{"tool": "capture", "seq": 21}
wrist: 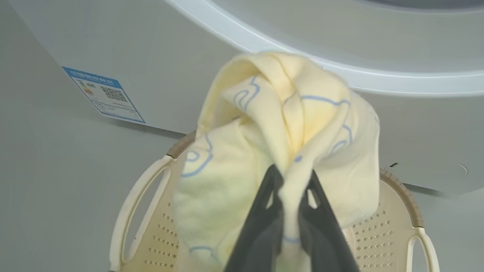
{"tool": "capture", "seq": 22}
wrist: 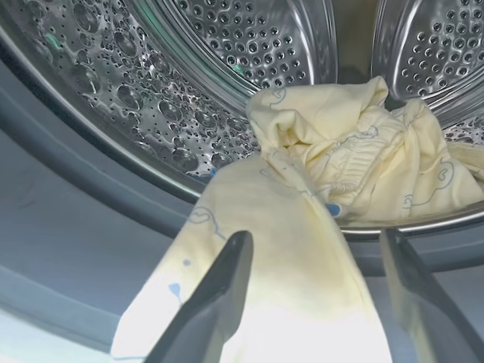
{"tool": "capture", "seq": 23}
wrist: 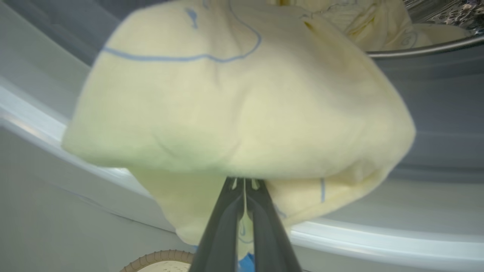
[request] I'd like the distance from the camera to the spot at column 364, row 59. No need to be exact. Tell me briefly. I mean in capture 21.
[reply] Roughly 230 mm.
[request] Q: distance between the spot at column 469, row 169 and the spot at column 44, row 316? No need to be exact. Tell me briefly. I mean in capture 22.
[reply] ~269 mm
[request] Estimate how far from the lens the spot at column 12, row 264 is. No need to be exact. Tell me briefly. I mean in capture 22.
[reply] Its depth is about 130 mm.
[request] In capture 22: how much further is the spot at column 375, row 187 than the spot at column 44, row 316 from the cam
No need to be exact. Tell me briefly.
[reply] Around 118 mm, I think.
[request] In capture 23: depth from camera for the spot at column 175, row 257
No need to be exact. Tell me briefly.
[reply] It's about 210 mm away.
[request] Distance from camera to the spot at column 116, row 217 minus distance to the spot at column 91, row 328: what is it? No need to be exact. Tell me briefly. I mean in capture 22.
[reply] Roughly 35 mm.
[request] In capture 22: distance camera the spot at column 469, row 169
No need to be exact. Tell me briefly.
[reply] 223 mm or so.
